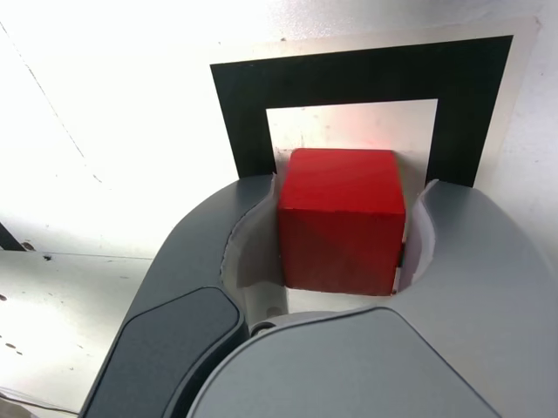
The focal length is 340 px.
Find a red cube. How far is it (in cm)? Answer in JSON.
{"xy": [342, 219], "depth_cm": 10.8}
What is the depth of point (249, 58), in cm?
11.9
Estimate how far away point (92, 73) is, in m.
0.135
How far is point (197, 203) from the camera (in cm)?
17.0
